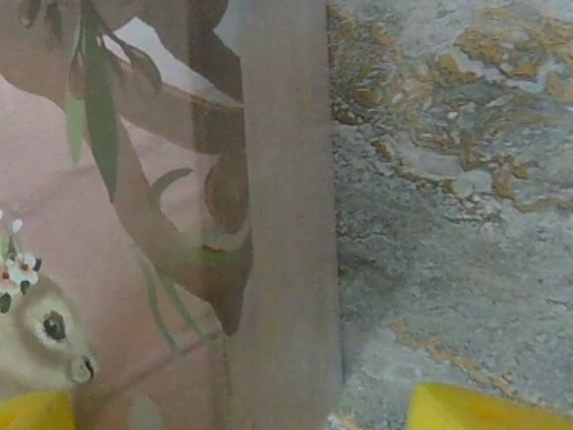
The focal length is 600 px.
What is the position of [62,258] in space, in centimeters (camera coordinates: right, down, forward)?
(-3.3, 0.6, 8.5)

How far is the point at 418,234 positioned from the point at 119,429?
92mm

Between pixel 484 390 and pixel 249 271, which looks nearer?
pixel 249 271

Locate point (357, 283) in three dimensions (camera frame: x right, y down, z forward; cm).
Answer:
(1.8, 1.8, 16.2)

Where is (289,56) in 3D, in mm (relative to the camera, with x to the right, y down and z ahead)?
(0, -30, 113)

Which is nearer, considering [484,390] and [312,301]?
[312,301]

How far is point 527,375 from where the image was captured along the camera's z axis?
154 millimetres

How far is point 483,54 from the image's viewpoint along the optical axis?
141 mm

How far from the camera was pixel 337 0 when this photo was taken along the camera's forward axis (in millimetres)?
147

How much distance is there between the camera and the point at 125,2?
0.07 metres

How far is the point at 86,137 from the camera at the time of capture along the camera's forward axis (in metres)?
0.08

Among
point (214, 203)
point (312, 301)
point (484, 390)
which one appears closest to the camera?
point (214, 203)

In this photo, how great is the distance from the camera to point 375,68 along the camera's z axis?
149 mm

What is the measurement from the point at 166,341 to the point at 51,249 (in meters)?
0.02

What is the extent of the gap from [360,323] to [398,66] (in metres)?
0.07

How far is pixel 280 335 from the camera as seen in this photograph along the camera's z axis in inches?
4.27

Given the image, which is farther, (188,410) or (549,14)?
(549,14)

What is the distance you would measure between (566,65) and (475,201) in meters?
0.04

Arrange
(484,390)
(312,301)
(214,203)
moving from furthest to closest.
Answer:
(484,390) → (312,301) → (214,203)

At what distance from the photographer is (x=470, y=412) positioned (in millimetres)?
83

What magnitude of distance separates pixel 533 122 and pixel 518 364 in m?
0.06

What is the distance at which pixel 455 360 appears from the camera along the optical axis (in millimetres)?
158

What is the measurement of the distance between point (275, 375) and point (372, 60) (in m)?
0.08
